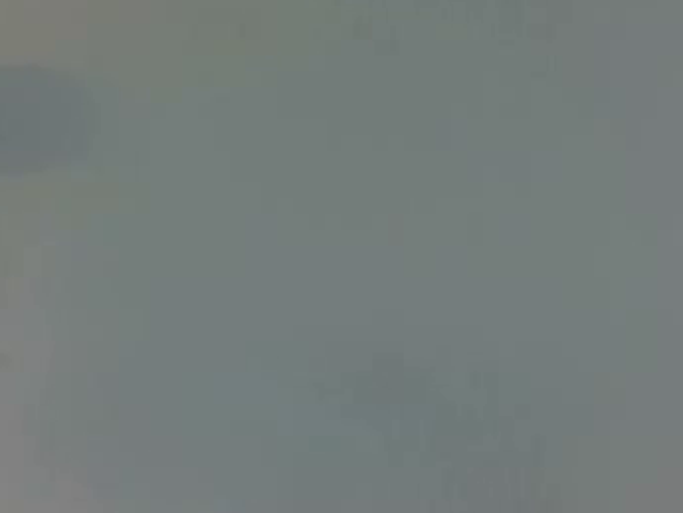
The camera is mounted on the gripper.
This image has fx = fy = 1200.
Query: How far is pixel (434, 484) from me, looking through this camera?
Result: 17.1 inches
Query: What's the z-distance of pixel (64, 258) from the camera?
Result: 20.2 inches
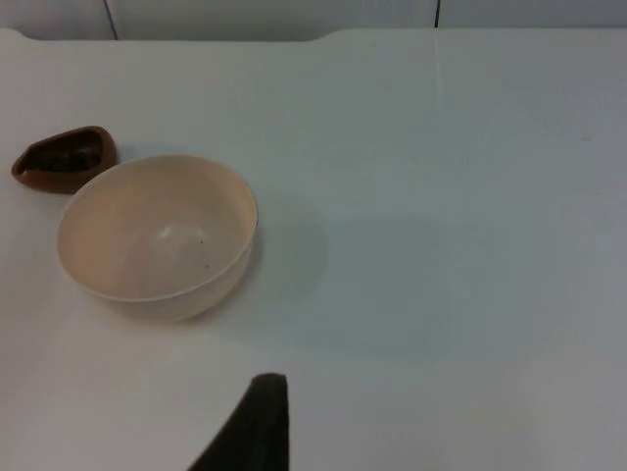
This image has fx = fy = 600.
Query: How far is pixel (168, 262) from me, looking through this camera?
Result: 19.6 inches
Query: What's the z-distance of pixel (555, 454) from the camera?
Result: 15.1 inches
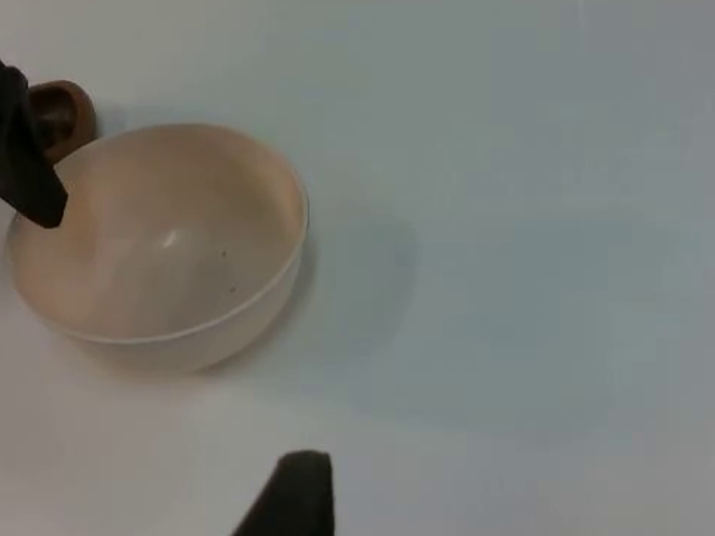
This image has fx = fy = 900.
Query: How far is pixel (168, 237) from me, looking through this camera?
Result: 20.3 inches
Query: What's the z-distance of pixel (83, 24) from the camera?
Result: 26.5 inches
